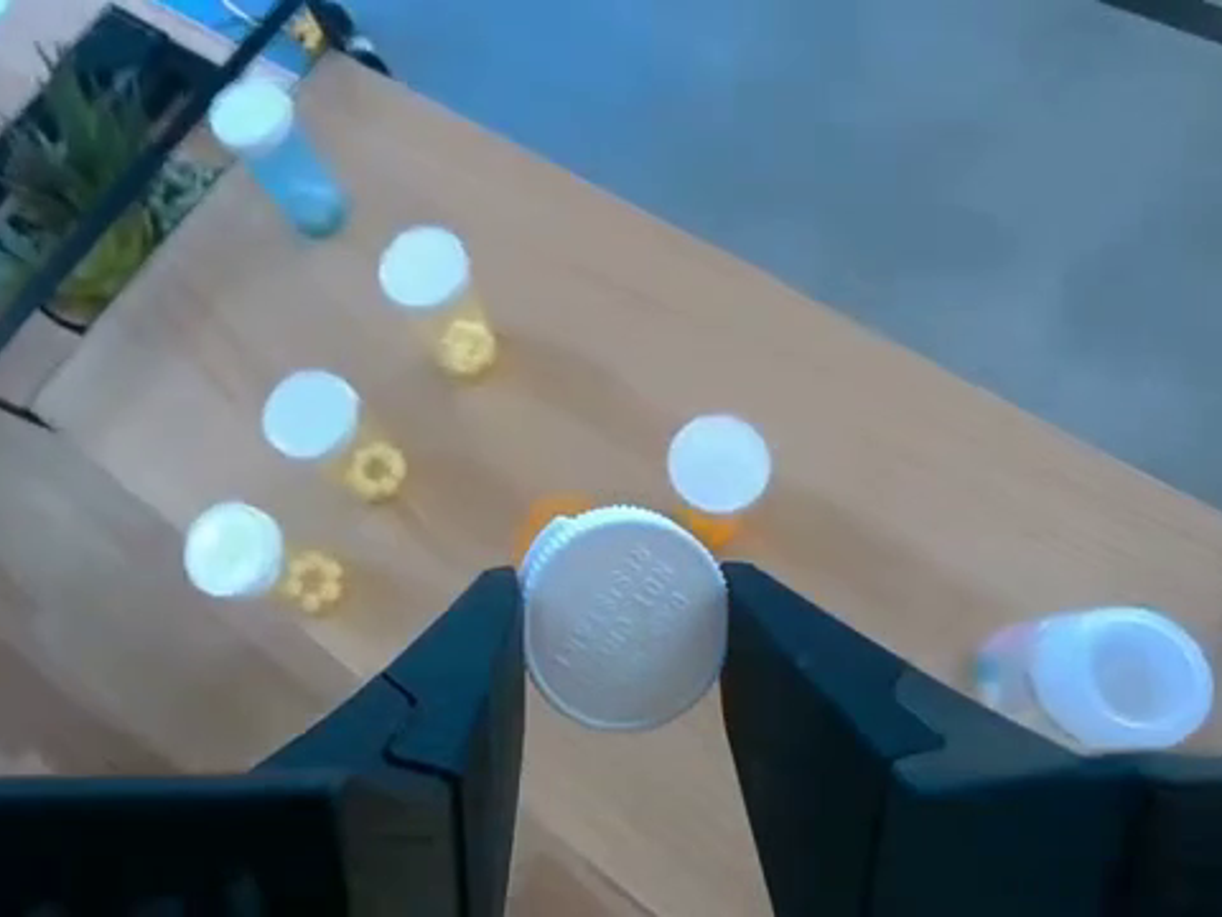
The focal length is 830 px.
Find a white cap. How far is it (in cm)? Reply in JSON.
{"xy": [622, 574], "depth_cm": 10.1}
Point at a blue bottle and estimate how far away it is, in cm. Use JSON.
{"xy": [255, 118], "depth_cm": 26.9}
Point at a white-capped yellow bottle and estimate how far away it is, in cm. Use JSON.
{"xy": [423, 271], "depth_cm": 24.4}
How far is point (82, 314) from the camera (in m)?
0.438
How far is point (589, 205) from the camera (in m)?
0.312
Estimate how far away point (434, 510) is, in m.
0.288
